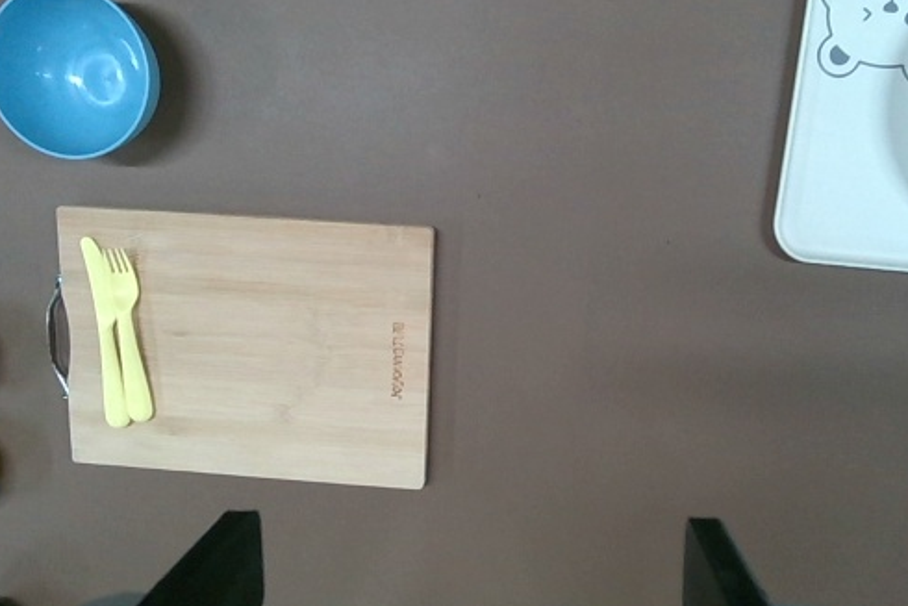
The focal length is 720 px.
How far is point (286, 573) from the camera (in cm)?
68.7
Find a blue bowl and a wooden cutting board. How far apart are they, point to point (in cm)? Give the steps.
Blue bowl: at (71, 69), depth ≈ 59.2 cm
Wooden cutting board: at (284, 328), depth ≈ 63.0 cm
Offset in the image plane ≈ 27.4 cm
Depth offset = 63.0 - 59.2 = 3.8 cm
Straight-line distance = √(offset in the image plane² + depth offset²) = √(27.4² + 3.8²) = 27.7 cm
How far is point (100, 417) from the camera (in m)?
0.652
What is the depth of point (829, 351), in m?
0.629
